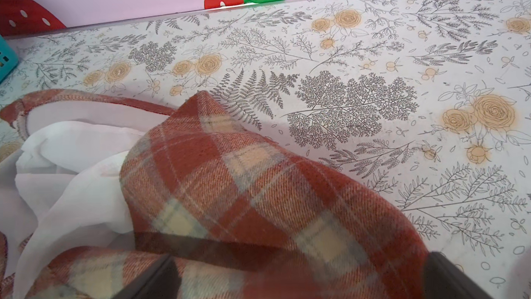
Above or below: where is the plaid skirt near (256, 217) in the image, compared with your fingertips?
above
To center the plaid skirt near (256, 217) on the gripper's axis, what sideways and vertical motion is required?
3.1 cm left and 5.5 cm down
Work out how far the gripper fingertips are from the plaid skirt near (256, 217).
10.1 cm
